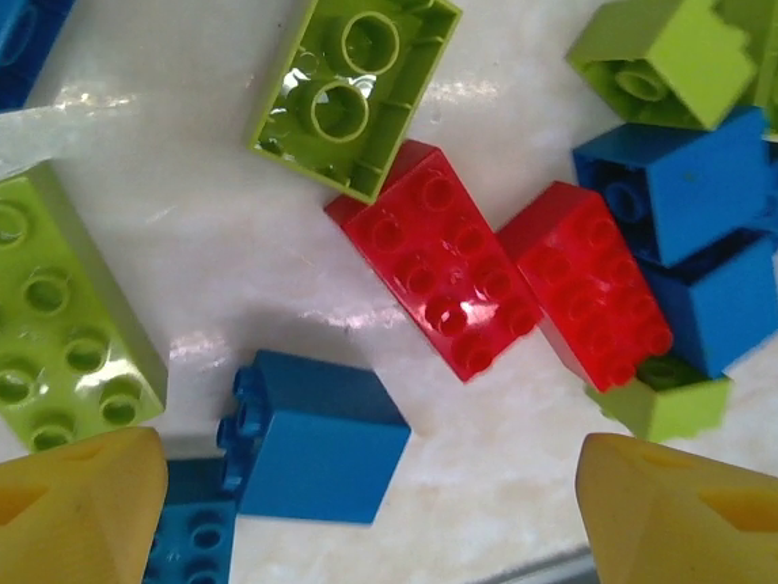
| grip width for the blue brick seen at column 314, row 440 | 4.9 cm |
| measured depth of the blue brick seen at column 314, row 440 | 13.2 cm |
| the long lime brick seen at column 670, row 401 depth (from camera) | 16.9 cm |
